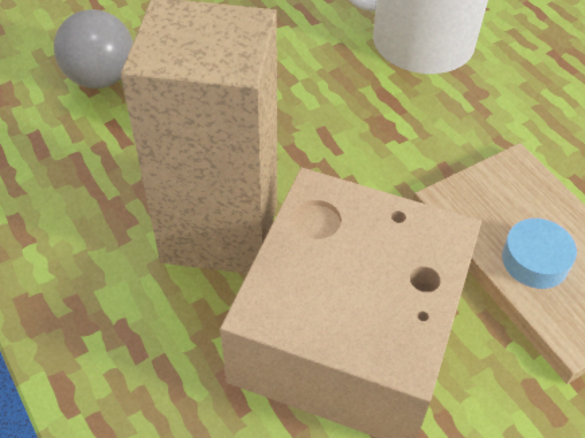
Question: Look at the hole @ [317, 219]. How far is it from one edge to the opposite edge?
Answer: about 1.1 inches

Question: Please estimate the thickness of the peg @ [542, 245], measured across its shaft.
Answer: about 1.6 inches

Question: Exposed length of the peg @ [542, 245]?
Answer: about 0.6 inches

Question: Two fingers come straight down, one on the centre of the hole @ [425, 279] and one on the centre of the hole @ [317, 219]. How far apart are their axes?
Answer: about 2.7 inches

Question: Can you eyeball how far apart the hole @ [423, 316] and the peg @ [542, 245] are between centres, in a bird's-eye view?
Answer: about 4.2 inches

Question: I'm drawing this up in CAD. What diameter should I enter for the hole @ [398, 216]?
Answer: about 0.3 inches

